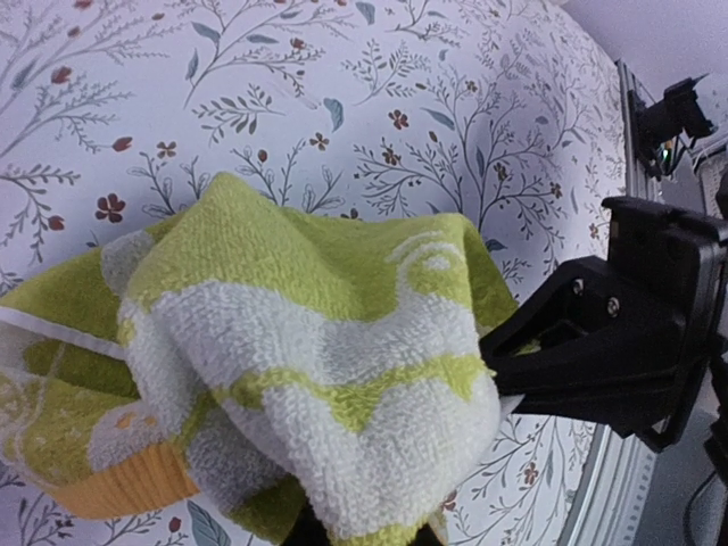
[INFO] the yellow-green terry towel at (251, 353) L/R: Left.
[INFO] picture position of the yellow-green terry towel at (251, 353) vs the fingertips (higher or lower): Higher.
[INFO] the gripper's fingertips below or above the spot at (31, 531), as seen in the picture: Above.
